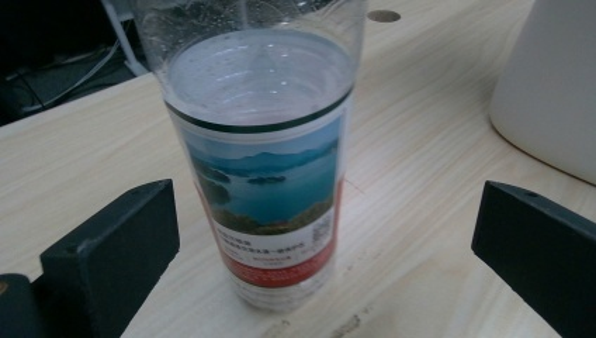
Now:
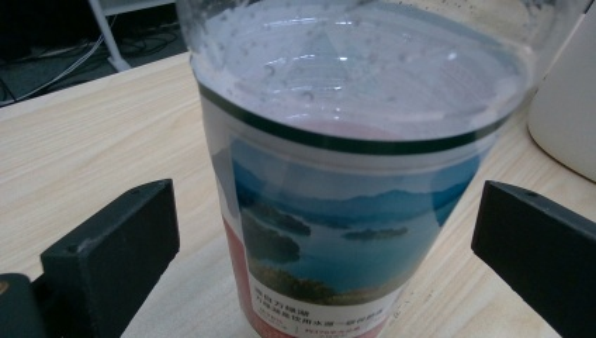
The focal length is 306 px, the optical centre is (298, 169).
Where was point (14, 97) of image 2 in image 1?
[42, 103]
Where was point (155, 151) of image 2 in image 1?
[162, 145]
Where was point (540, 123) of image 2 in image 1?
[496, 110]
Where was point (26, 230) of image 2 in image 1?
[63, 209]
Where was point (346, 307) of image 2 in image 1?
[272, 237]
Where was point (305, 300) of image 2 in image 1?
[244, 232]
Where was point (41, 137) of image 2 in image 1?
[71, 136]
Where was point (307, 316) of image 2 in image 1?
[249, 245]
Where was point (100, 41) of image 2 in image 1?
[116, 45]
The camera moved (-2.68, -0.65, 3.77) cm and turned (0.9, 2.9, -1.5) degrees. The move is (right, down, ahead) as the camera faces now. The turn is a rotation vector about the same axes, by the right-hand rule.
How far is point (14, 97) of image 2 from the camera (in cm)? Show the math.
Match in image 1: (42, 103)
Lens distortion: small
With the camera's turn undone = (42, 103) rotated by (-0.9, -2.9, 1.5) degrees = (17, 98)
Disparity in x = 17 − 14 = 3 px, too small to triangulate
Depth by eye ≈ 145.8 cm
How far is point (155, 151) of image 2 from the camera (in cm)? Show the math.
Match in image 1: (162, 145)
Lens distortion: small
With the camera's turn undone = (162, 145) rotated by (-0.9, -2.9, 1.5) degrees = (144, 145)
Disparity in x = 144 − 155 = -11 px
Pixels from centre = 144 − 298 = -154 px
Depth = (focal length × move right − pixels from centre × move ahead) / disparity = (306 × (-2.68) − (-154) × 3.77) / (-11) = (-820.08 − (-580.58)) / (-11) = -239.5 / (-11) = 21.8 cm
